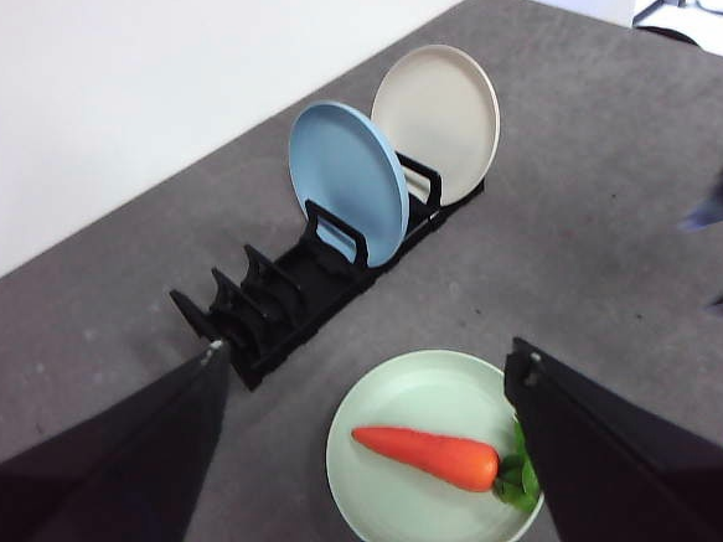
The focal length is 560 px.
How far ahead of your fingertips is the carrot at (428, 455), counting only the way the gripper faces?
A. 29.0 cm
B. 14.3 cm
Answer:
A.
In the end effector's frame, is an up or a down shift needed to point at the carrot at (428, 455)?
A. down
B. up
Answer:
A.
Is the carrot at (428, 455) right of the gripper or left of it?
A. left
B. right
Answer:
B.
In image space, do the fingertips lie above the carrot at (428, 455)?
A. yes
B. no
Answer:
A.
